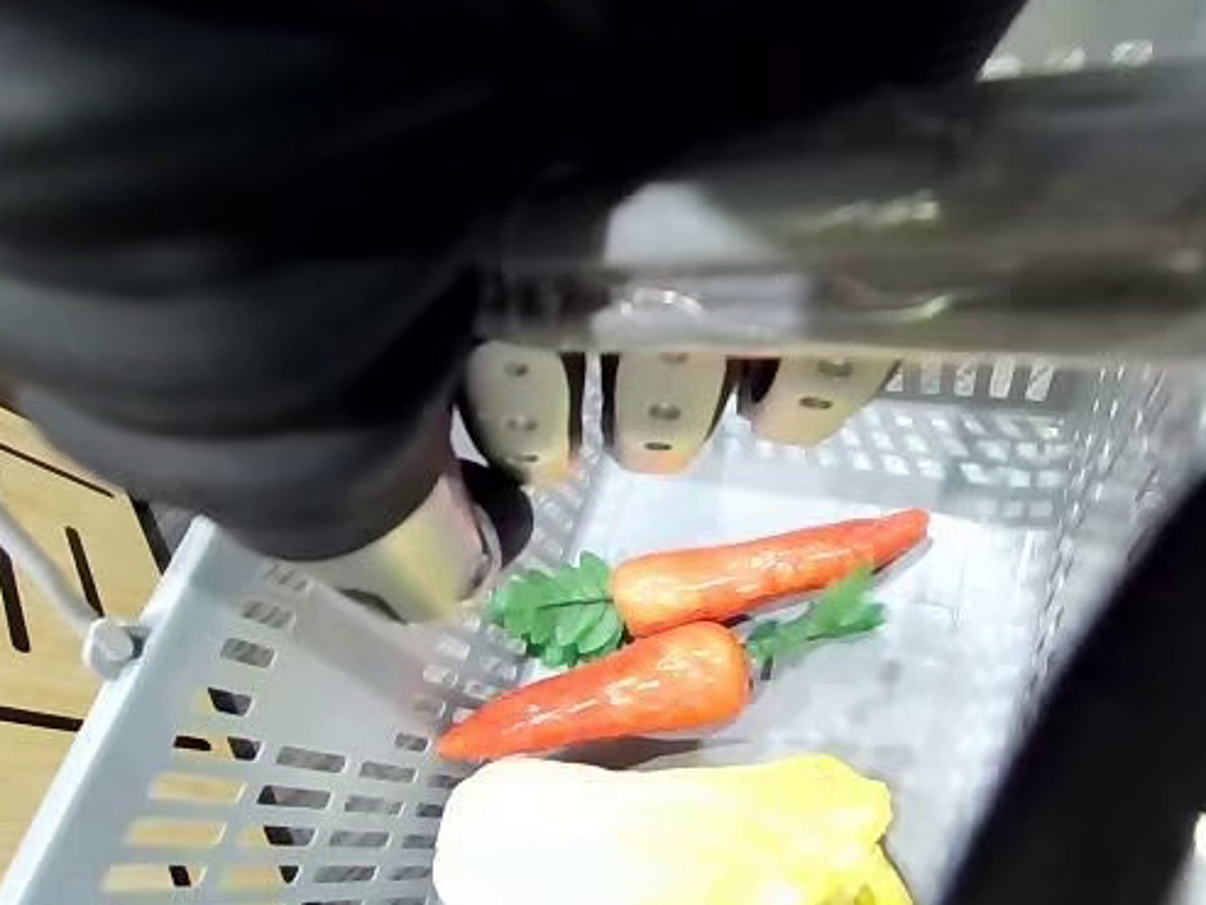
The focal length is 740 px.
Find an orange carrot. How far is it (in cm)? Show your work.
Location: (664, 590)
Edge pixels: (613, 601), (918, 542)
Span in the image = √((918 - 613)² + (601 - 542)²) = 311 px
Actual span ≈ 12.1 cm
Distance = focal length × actual span / span in the image = 740 × 12.1 / 311 = 28.8 cm
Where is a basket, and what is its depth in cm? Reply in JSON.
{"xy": [216, 891], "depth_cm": 23.7}
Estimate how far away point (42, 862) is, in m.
0.194
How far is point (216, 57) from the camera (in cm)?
4.4
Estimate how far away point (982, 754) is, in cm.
24.4
